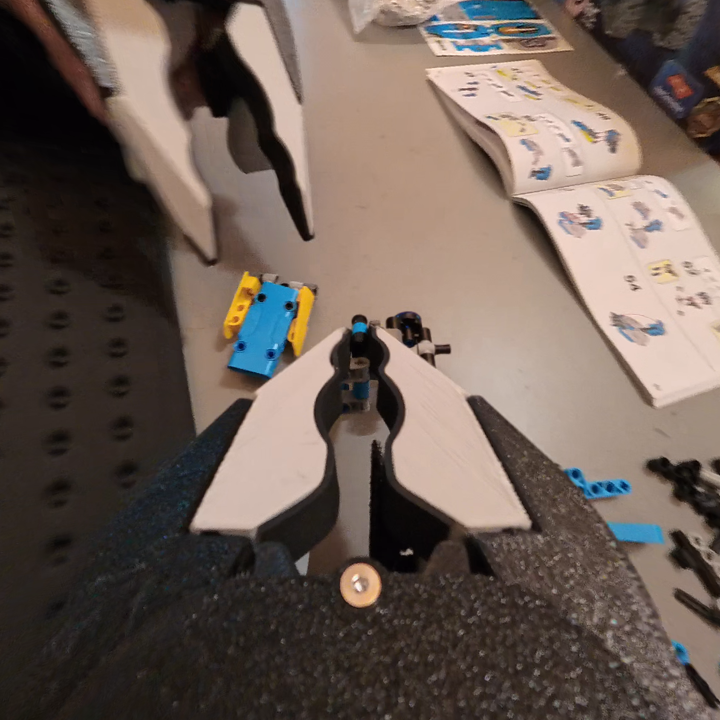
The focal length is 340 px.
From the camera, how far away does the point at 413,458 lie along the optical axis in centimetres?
7.6

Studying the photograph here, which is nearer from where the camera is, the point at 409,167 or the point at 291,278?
the point at 291,278

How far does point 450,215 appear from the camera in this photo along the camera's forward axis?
0.264m

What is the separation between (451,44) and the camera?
14.84 inches

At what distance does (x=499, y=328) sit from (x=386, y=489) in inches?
6.94

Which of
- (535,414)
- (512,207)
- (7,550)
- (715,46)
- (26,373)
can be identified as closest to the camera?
(7,550)

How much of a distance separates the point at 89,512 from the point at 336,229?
21.2 cm

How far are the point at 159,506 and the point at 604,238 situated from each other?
0.309 metres

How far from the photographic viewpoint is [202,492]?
7.0 cm

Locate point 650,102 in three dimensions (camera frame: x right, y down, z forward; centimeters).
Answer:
(30.4, -26.8, 35.9)

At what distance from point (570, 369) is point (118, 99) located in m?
0.257

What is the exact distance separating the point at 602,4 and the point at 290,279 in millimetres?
499

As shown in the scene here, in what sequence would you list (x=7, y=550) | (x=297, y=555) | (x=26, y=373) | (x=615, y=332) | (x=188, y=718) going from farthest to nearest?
(x=615, y=332) → (x=26, y=373) → (x=7, y=550) → (x=297, y=555) → (x=188, y=718)

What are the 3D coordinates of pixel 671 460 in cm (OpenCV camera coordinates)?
(17.7, 5.8, 19.2)

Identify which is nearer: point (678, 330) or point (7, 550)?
point (7, 550)

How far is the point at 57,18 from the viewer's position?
4.65 inches

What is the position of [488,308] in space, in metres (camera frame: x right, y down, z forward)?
(0.086, -0.034, 0.229)

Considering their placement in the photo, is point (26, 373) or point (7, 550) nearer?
point (7, 550)

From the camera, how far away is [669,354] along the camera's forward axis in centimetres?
22.2

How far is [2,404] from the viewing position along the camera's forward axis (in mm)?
151

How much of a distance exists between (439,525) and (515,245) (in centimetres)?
24.6

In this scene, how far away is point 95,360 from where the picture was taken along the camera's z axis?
6.61 inches

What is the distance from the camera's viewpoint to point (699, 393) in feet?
0.697
